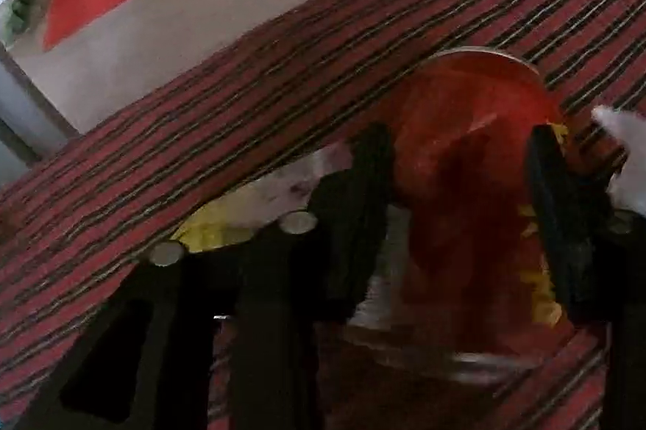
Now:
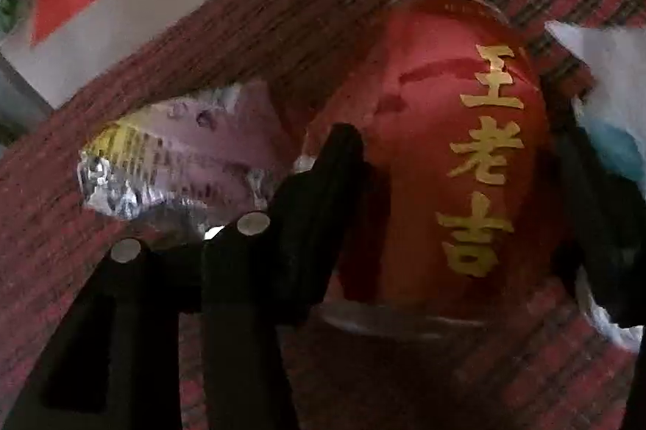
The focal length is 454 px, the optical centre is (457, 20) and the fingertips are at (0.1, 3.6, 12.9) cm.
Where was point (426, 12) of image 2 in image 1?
[464, 69]
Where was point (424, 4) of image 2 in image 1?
[462, 62]
